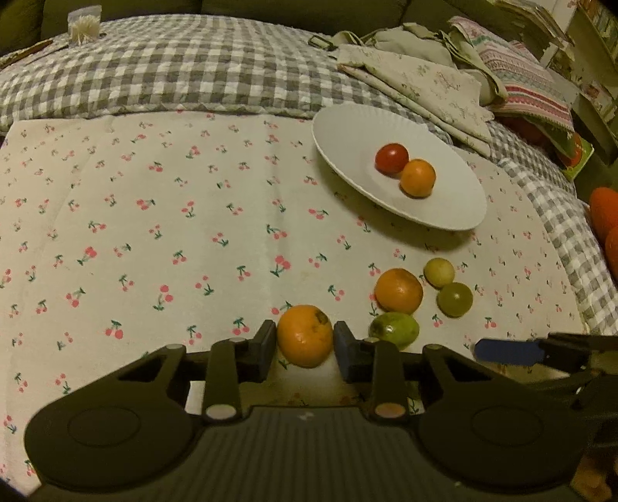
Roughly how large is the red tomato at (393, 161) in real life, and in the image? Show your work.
Actual span ≈ 3.3 cm
Edges: (379, 149), (403, 169)
Span in the image = √((403 - 379)² + (169 - 149)²) = 31 px
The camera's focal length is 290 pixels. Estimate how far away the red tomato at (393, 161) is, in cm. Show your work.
Distance from the camera = focal length · actual span / span in the image = 290 · 3.3 / 31 = 30.9 cm
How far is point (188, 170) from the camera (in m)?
0.24
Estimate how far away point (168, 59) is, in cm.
27.2
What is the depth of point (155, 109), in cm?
27.8
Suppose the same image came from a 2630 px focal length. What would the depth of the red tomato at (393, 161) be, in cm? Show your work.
Distance from the camera = focal length · actual span / span in the image = 2630 · 3.3 / 31 = 280.0 cm
